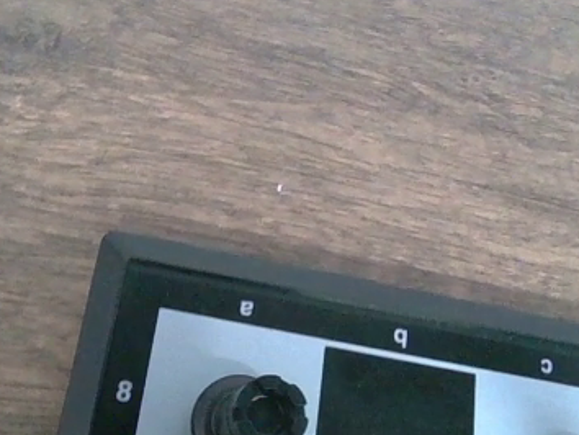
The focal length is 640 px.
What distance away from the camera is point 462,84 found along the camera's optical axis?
0.594 ft

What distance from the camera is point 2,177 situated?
0.137 m

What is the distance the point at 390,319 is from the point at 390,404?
1.7 centimetres

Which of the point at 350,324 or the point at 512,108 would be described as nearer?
the point at 350,324

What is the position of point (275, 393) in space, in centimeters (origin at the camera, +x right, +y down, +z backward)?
(-0.2, 2.6, -9.4)

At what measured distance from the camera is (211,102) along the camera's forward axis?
158 mm

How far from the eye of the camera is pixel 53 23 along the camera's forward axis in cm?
15.5

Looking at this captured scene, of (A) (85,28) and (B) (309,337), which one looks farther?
(A) (85,28)

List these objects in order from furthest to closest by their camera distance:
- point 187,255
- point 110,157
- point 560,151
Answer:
point 560,151 → point 110,157 → point 187,255

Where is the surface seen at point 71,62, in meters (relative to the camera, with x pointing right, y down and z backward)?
(-0.053, -0.037, -0.152)

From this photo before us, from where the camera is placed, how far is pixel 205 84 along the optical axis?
160 millimetres

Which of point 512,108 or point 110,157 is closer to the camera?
point 110,157

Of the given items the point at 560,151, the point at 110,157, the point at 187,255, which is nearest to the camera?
the point at 187,255

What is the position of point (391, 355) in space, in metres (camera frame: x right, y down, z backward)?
(0.020, 0.027, -0.127)

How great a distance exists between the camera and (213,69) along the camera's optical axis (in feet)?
0.531

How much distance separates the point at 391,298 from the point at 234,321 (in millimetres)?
33

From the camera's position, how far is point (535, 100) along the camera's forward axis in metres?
0.185

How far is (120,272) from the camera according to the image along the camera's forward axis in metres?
0.119

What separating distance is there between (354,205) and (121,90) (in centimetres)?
6.2

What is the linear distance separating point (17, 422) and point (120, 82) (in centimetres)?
8.2

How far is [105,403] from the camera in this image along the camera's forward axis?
109 millimetres

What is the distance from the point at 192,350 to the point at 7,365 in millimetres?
39
